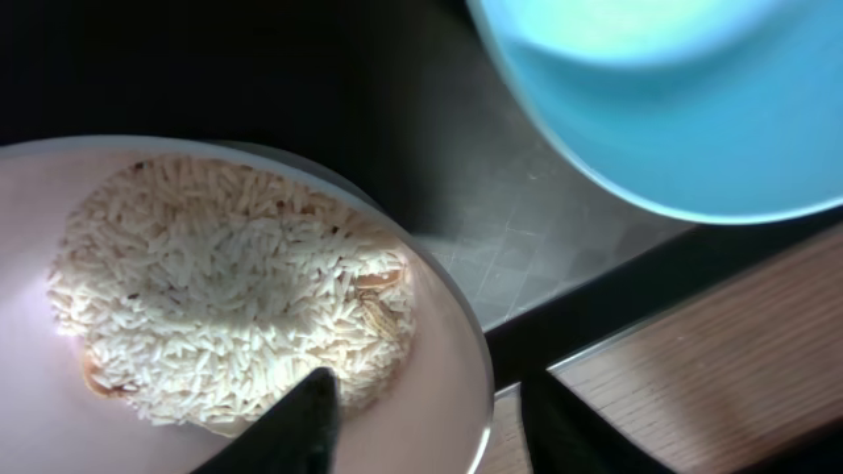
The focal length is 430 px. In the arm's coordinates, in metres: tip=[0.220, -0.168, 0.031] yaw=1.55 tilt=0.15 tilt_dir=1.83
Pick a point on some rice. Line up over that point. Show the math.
Rice: pixel (215, 257)
Where the gripper would land: (407, 319)
Gap right in the image ≈ -0.047 m
Gap up in the image ≈ 0.022 m
Image right, in the arm's axes = (cos(yaw), sin(yaw)) = (cos(1.55), sin(1.55)) = (0.021, 1.000)
Image up, in the arm's axes = (-sin(yaw), cos(yaw)) = (-1.000, 0.021)
Move = gap right · image right + gap up · image up = -0.047 · (0.021, 1.000) + 0.022 · (-1.000, 0.021) = (-0.023, -0.047) m
Target = tip + move = (0.220, -0.168) + (-0.023, -0.047) = (0.197, -0.215) m
Length of the move = √((-0.023)² + (-0.047)²) = 0.052 m
Lined up before the move (within 0.02 m)? 0.052 ≥ 0.02, so no
